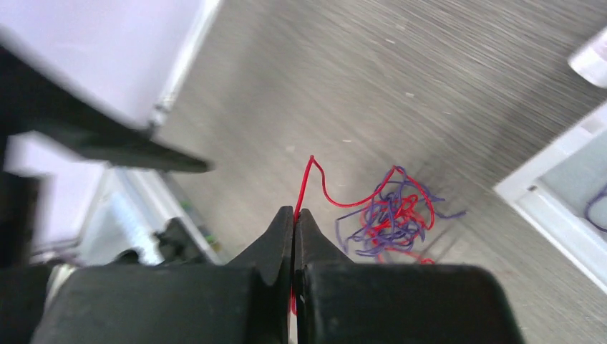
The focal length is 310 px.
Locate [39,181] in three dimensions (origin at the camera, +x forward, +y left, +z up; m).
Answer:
(0.159, 0.135, -0.003)

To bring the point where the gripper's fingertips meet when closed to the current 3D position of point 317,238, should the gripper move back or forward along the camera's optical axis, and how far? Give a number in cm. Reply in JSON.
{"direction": "back", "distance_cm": 4.9}

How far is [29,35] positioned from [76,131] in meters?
0.383

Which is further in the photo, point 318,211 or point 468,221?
point 318,211

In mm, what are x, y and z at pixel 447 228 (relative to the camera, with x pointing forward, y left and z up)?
(265, -127, -46)

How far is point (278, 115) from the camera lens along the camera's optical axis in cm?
36.1

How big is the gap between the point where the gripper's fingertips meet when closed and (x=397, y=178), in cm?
16.8

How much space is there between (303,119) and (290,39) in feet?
0.310

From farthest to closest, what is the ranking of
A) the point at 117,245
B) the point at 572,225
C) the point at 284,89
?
the point at 117,245
the point at 284,89
the point at 572,225

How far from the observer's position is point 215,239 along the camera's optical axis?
41.8 cm

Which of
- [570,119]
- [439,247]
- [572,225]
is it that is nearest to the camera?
[572,225]

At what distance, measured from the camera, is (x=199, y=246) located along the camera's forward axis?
0.429 meters

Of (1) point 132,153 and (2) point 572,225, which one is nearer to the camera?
(1) point 132,153

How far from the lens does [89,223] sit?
60.5 cm

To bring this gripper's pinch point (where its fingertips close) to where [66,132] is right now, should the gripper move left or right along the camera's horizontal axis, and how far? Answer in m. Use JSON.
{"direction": "left", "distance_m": 0.091}

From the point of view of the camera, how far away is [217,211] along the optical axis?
41.5 centimetres

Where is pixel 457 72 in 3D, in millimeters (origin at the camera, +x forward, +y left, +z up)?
(261, -134, 87)

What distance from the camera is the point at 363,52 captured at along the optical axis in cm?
30.5

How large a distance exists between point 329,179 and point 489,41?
7.22 inches

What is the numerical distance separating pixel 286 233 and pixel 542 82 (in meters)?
0.242

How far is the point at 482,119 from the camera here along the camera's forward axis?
0.251m

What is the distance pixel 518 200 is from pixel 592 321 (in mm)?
103

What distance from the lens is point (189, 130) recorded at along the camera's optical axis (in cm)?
44.6

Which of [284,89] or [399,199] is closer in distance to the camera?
[399,199]

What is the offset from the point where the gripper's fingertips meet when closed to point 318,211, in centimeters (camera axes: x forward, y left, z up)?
(18.4, -2.3, -2.0)

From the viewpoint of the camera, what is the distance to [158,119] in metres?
0.505
